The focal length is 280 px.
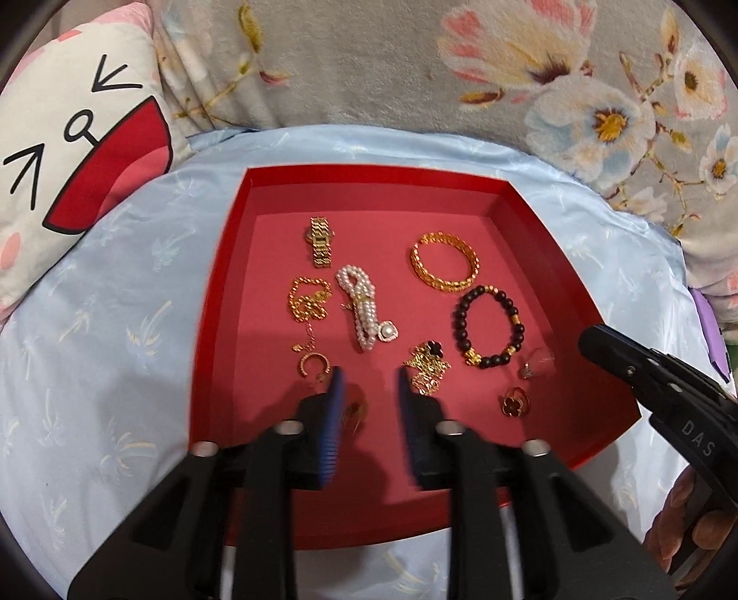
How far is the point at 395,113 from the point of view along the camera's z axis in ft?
0.999

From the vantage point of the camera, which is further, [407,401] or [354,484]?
[354,484]

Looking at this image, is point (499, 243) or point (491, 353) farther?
point (499, 243)

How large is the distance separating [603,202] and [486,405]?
410mm

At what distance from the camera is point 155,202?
215mm

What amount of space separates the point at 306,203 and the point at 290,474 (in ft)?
0.699

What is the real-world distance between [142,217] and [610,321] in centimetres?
48.2

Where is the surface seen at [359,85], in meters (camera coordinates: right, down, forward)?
(-0.013, -0.258, 0.270)

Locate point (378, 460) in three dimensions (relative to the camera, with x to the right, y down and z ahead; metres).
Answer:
(0.005, 0.084, 0.132)

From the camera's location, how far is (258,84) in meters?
0.262

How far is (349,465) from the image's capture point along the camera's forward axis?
0.128 m

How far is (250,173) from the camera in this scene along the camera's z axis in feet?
0.646

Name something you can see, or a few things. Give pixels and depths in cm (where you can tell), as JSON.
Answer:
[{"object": "small gold ring", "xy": [354, 413]}, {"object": "red tray", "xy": [221, 295], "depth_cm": 13.9}, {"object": "flower ring", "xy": [512, 403]}]

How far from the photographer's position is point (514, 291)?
0.216m

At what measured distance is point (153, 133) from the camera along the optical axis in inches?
8.31

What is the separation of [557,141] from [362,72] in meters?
0.277

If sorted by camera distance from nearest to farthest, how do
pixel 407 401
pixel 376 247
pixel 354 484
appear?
pixel 407 401
pixel 354 484
pixel 376 247

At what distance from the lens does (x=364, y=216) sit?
9.54 inches
